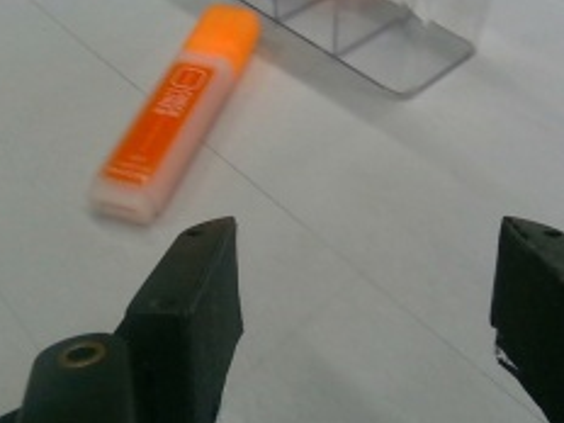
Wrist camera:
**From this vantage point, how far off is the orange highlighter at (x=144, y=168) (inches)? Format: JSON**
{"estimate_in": 7.4}

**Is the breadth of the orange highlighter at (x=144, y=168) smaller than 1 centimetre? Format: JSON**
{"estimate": false}

